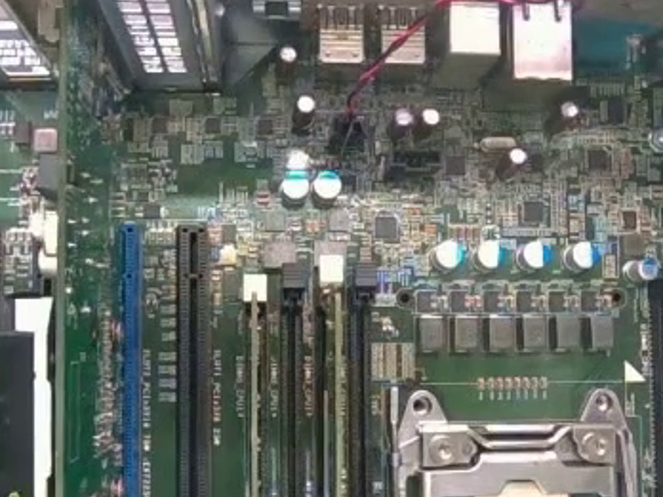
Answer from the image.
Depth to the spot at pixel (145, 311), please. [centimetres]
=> Estimated at 22.1 cm.
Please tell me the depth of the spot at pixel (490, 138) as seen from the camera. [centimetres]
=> It's 23.4 cm away.
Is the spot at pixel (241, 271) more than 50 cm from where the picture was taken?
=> No
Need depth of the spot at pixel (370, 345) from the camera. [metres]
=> 0.223 m.
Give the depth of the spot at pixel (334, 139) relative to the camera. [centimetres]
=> 22.6 cm from the camera.
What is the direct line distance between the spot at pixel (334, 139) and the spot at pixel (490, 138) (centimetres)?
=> Looks like 4.8 cm.
